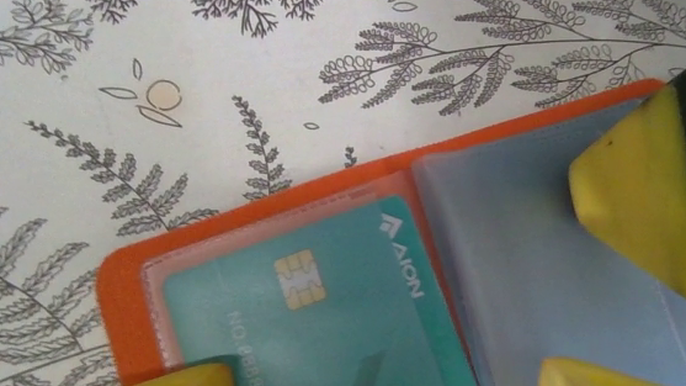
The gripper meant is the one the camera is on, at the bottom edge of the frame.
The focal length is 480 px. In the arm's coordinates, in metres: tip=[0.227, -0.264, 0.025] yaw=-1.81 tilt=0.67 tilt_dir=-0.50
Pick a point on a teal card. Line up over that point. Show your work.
Teal card: pixel (336, 370)
Spot straight below the gripper: (380, 381)
Error right in the image ~ -0.009 m
Error up in the image ~ 0.003 m
Image right, in the arm's axes = (cos(yaw), sin(yaw)) = (cos(-1.81), sin(-1.81)) = (-0.237, -0.972)
Image up, in the arm's axes = (-sin(yaw), cos(yaw)) = (0.972, -0.237)
Move = error right * image right + error up * image up = -0.009 * (-0.237, -0.972) + 0.003 * (0.972, -0.237) = (0.005, 0.008) m
New position = tip + move = (0.227, -0.264) + (0.005, 0.008) = (0.232, -0.256) m
Length of the move = sqrt(0.005**2 + 0.008**2) = 0.009 m
Lined up to begin with (within 0.02 m)? 0.009 < 0.02, so yes
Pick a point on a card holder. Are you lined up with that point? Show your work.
Card holder: pixel (123, 307)
Spot straight below the gripper: (380, 381)
Error right in the image ~ -0.053 m
Error up in the image ~ 0.016 m
Image right, in the arm's axes = (cos(yaw), sin(yaw)) = (cos(-1.81), sin(-1.81)) = (-0.237, -0.972)
Image up, in the arm's axes = (-sin(yaw), cos(yaw)) = (0.972, -0.237)
Move = error right * image right + error up * image up = -0.053 * (-0.237, -0.972) + 0.016 * (0.972, -0.237) = (0.028, 0.048) m
New position = tip + move = (0.227, -0.264) + (0.028, 0.048) = (0.255, -0.216) m
Length of the move = sqrt(0.028**2 + 0.048**2) = 0.056 m
Lined up (within 0.02 m)? 0.056 >= 0.02, so no
